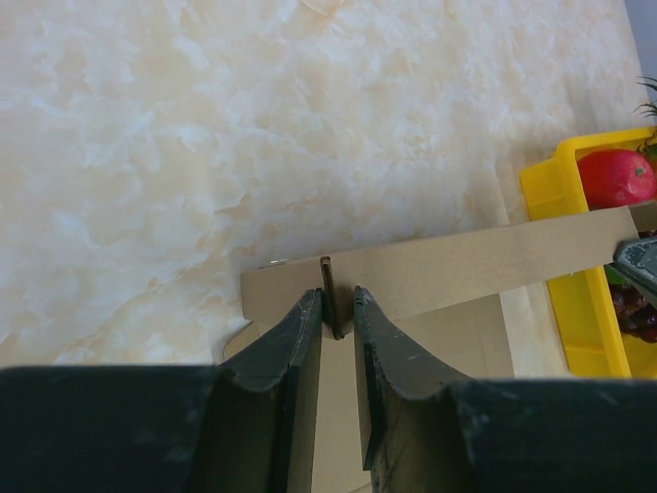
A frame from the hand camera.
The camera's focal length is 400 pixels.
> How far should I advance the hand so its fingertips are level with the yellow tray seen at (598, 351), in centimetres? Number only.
8.4
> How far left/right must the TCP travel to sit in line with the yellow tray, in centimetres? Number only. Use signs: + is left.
-24.5
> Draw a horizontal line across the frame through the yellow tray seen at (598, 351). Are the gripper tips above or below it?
above
